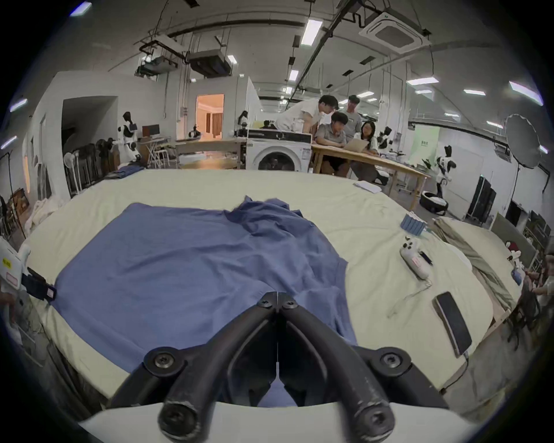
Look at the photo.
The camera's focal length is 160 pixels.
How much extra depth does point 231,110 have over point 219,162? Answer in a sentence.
Point 231,110 is farther from the camera than point 219,162 by 310.7cm.
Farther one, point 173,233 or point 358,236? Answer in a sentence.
Depth comparison of point 173,233 and point 358,236: the farther is point 358,236.
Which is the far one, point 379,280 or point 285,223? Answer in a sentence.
Of the two, point 379,280 and point 285,223, the farther is point 285,223.
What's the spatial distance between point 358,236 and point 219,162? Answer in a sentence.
Point 219,162 lies at a distance from point 358,236 of about 191.9cm.
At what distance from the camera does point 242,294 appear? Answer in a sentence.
The picture puts point 242,294 at a depth of 24.3cm.
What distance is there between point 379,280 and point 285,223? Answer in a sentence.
Point 379,280 and point 285,223 sit about 24.5cm from each other.
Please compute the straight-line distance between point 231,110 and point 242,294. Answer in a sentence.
The distance of point 231,110 from point 242,294 is about 655.7cm.
